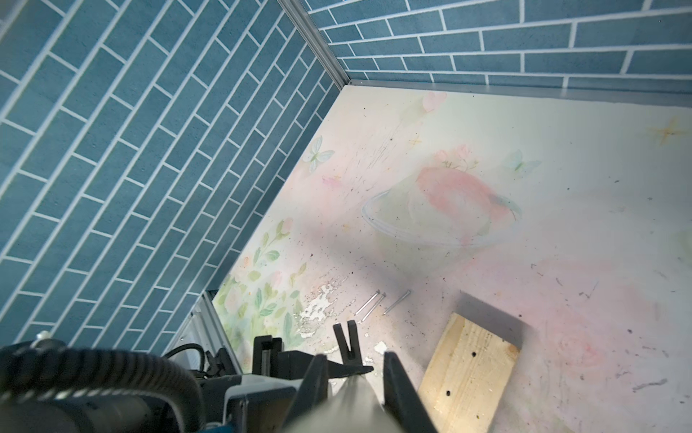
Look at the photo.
Question: How far must I translate sideways so my jaws align with the wooden block?
Answer: 14.6 cm right

Question: What's the remaining forward stroke to the wooden block?
Answer: 13.1 cm

